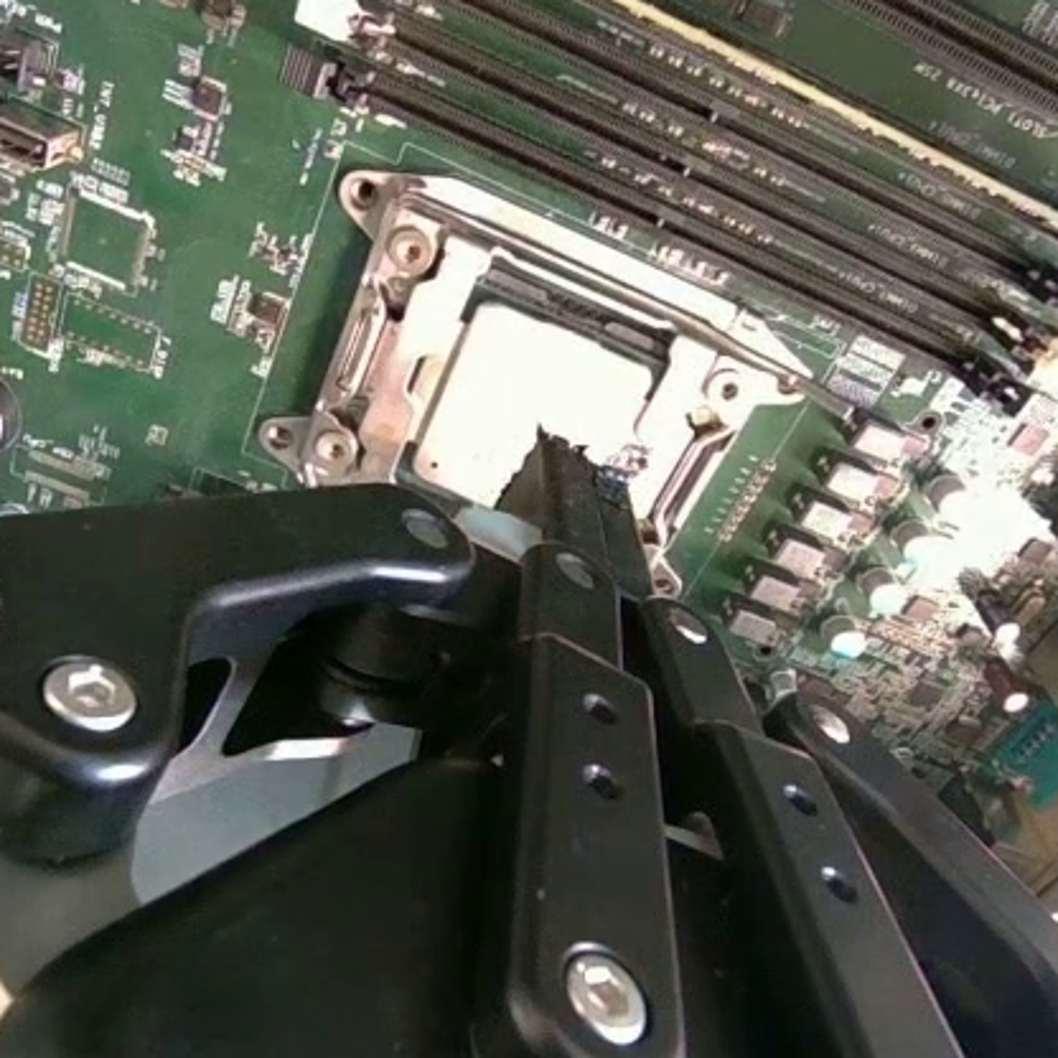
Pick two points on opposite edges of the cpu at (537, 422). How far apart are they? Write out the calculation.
True size: about 3.9 cm
Edges: (440, 378), (609, 456)
Apparent size = sqrt((609 - 440)^2 + (456 - 378)^2) = 186 px
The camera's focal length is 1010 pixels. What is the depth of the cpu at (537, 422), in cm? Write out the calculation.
Distance = focal length * true size / apparent size = 1010 * 3.9 / 186 = 21.2 cm
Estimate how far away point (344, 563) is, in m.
0.100
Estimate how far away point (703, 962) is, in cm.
7.9
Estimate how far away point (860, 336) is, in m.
0.203
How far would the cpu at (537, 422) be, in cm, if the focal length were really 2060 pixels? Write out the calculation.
Distance = focal length * true size / apparent size = 2060 * 3.9 / 186 = 43.2 cm
